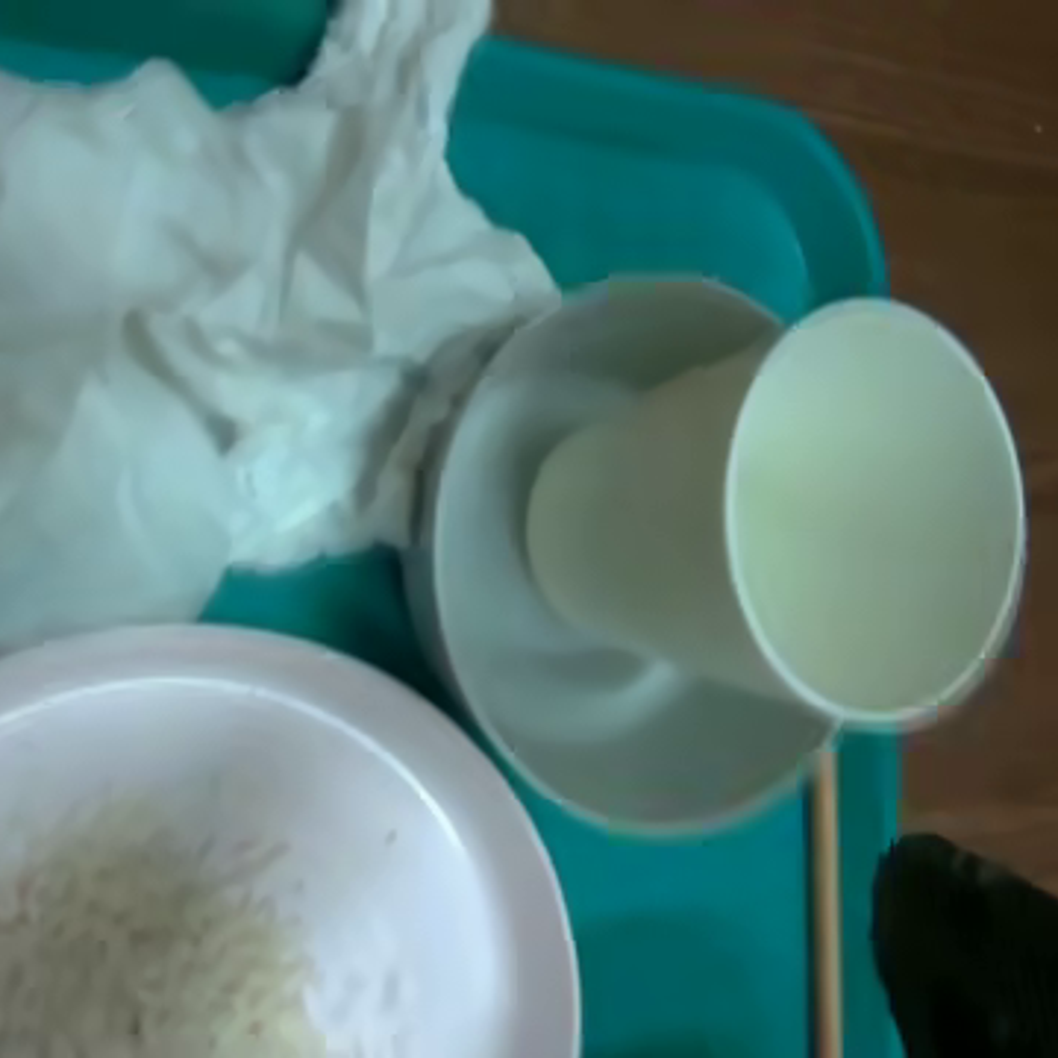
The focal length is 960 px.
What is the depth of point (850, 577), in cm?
19.2
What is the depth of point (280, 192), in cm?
17.6
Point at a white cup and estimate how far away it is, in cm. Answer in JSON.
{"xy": [827, 612], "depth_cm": 19.0}
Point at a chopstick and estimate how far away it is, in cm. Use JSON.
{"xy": [827, 941], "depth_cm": 28.0}
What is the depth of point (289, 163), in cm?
17.6
